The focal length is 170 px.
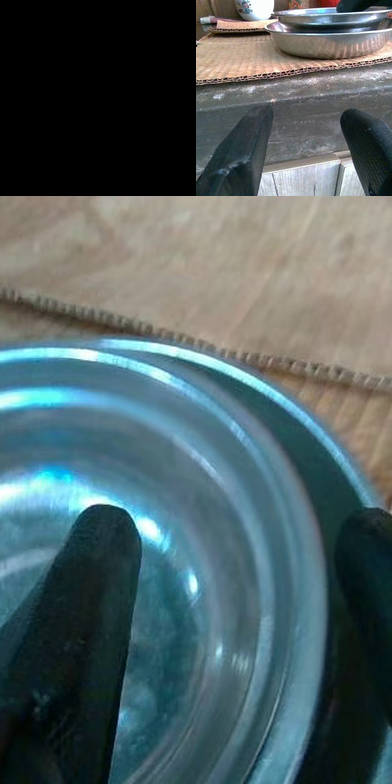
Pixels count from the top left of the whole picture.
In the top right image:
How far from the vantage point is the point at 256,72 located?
14.8 centimetres

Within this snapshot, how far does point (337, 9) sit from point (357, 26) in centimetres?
10.3

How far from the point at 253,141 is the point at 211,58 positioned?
171 millimetres

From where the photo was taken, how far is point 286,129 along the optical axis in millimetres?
144

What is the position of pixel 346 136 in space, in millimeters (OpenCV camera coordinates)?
(31, 23, 98)

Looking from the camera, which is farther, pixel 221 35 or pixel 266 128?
pixel 221 35

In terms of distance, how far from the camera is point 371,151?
0.066 m

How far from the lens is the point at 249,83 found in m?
0.149

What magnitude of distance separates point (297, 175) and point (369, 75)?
131 millimetres

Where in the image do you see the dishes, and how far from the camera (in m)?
(328,39), 0.156 m

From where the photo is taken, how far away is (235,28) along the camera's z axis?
318mm

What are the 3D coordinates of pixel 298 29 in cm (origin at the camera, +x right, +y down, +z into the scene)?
(0.5, -7.4, 17.7)

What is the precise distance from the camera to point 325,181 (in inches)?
7.85

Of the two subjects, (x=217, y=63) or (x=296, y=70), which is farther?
(x=217, y=63)

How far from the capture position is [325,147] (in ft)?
0.544

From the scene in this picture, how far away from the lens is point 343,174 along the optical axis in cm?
19.1

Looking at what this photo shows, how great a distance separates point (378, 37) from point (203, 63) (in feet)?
0.610
